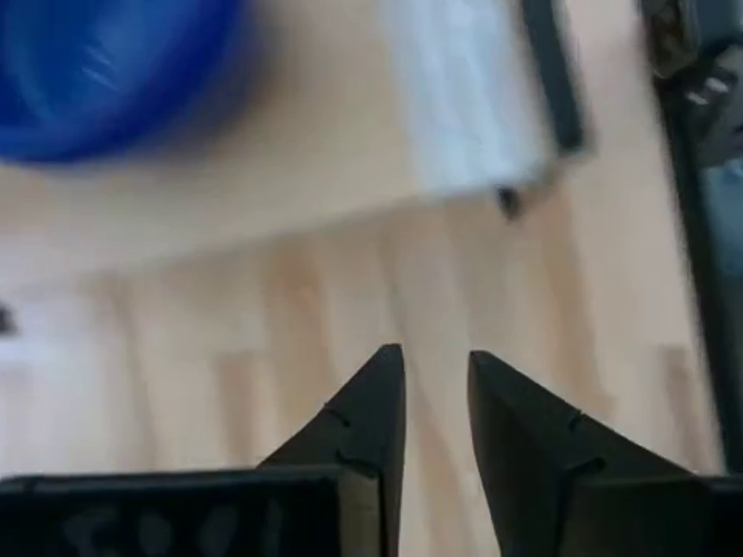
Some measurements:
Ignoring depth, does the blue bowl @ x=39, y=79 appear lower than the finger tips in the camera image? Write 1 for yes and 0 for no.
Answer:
0
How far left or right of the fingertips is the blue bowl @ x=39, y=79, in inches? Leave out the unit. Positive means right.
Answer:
-5.4
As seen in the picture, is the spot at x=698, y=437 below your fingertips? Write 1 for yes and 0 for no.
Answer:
1
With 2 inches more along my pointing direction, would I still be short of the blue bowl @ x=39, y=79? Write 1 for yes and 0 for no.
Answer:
1
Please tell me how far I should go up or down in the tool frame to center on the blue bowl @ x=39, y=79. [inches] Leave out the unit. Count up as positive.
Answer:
+2.5
